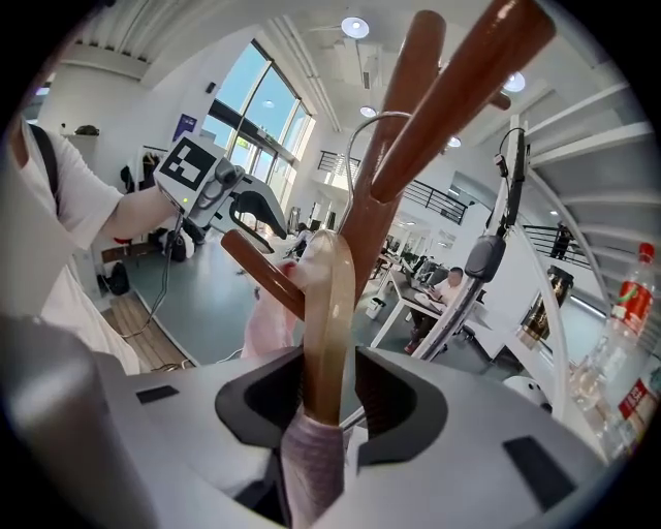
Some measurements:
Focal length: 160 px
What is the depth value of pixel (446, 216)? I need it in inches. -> 179.6 in.
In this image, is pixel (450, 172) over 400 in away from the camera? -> No.
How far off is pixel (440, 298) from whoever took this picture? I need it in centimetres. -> Maybe 189.0 cm.
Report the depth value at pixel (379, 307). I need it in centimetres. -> The depth is 237.4 cm.
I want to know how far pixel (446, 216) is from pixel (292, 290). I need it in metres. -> Around 6.313 m, point to point.
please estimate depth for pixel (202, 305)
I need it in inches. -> Maybe 55.6 in.
